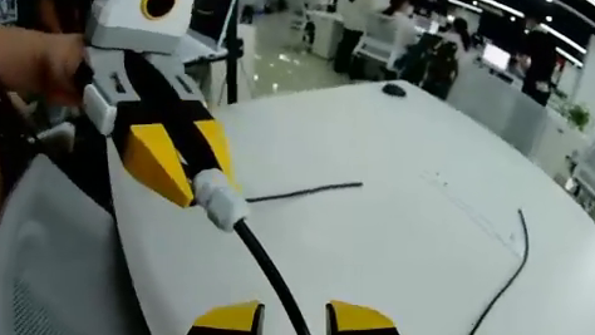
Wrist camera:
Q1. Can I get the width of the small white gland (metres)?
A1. 0.017

